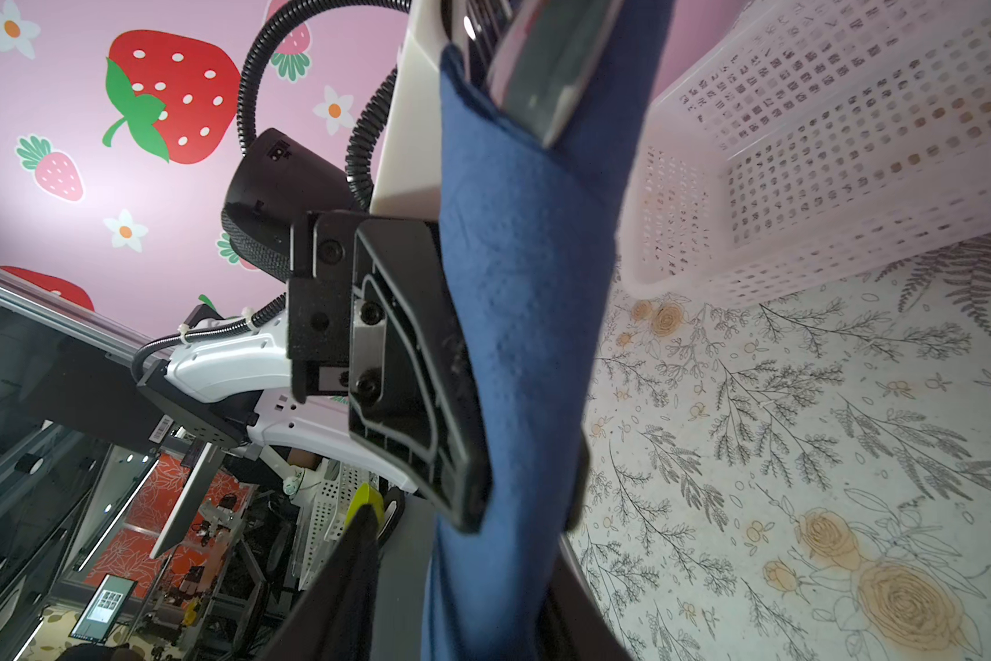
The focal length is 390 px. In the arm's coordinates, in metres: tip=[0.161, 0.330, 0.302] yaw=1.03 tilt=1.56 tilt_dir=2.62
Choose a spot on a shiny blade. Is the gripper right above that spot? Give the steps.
Shiny blade: at (551, 55)
Where the gripper would land: below the picture
Offset right in the picture: about 0.085 m
Offset up in the picture: about 0.007 m
Picture right, in the arm's axes = (cos(yaw), sin(yaw)) = (cos(1.03), sin(1.03)) = (0.515, 0.857)
Picture up, in the arm's axes = (-sin(yaw), cos(yaw)) = (-0.857, 0.515)
Move = offset right * picture right + offset up * picture up = 0.085 * (0.515, 0.857) + 0.007 * (-0.857, 0.515) = (0.038, 0.076) m
Target = tip + move = (0.161, 0.330) + (0.038, 0.076) = (0.199, 0.406) m
Distance to move = sqrt(0.038^2 + 0.076^2) = 0.085 m
Lined up (within 0.02 m)? 0.085 >= 0.02, so no
